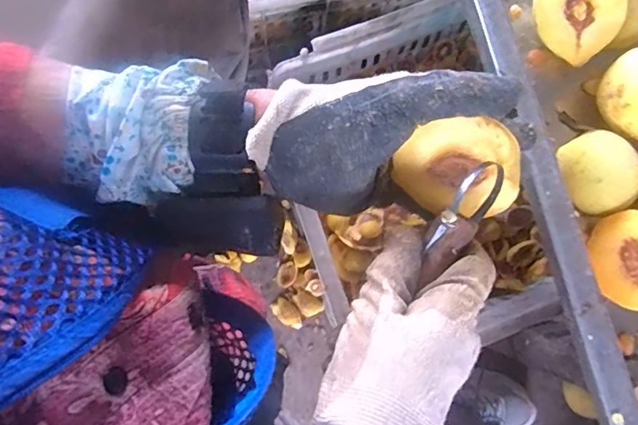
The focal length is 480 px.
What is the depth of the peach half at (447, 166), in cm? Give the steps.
Edges: (390, 168), (520, 168)
Real size ≈ 7.7 cm
Size in the image = 520 - 390 = 130 px
Distance from the camera = focal length * real size / size in the image = 480 * 7.7 / 130 = 28.4 cm
